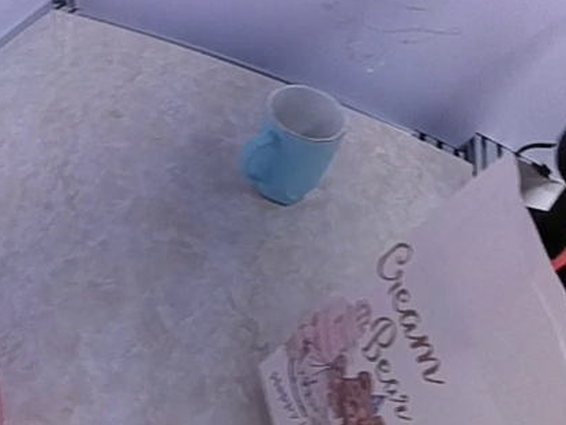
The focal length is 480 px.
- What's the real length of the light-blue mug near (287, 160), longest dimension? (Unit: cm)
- 12 centimetres
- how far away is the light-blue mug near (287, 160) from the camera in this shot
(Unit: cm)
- 46 centimetres
